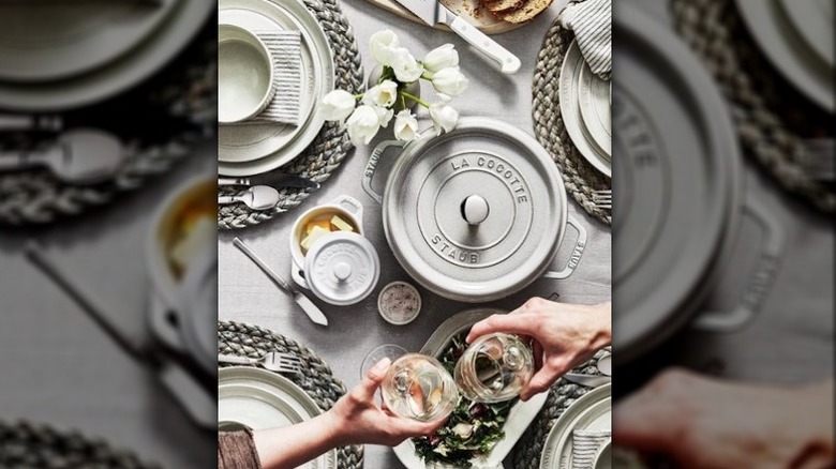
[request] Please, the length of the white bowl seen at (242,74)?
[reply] 0.4 feet.
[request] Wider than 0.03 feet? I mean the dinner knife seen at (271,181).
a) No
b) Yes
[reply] b
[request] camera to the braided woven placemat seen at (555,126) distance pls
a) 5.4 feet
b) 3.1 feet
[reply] a
